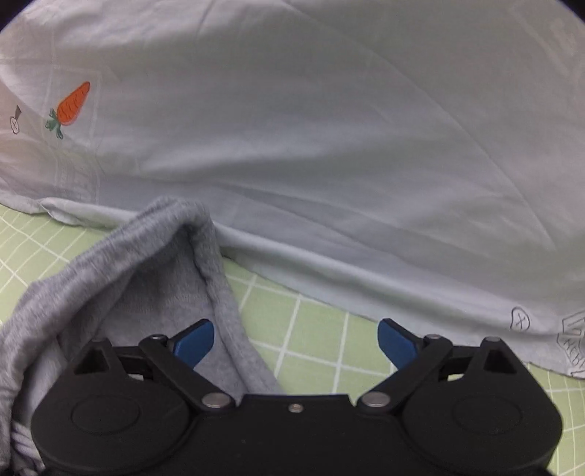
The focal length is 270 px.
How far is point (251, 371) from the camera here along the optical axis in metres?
0.151

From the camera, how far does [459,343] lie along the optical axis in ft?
0.631

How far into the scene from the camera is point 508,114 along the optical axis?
0.372ft

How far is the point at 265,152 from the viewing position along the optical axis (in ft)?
0.582

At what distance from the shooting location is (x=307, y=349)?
17.9 centimetres

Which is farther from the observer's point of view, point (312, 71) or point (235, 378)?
point (235, 378)

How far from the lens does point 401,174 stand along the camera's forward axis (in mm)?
166

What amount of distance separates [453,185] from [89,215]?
320mm

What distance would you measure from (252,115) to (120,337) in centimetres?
16.2

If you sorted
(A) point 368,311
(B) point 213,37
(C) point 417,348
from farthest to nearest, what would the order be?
(A) point 368,311, (B) point 213,37, (C) point 417,348

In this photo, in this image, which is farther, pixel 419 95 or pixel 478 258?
pixel 478 258

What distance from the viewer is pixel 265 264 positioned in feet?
0.698

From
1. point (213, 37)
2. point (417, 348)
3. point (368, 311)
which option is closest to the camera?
point (417, 348)

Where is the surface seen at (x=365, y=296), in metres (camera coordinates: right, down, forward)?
(0.051, 0.033, 0.204)

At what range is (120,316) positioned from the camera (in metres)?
0.141

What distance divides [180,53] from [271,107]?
0.074 meters

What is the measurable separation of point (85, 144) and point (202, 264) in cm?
17.2

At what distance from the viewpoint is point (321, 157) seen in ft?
0.567

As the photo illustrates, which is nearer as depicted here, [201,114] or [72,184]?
[201,114]

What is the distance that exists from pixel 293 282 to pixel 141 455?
7.13 inches

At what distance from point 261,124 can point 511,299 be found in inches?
9.74

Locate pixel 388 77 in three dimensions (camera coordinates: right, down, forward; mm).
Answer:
(51, -100, 125)

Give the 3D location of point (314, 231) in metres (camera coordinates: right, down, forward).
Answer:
(0.012, -0.017, 0.206)
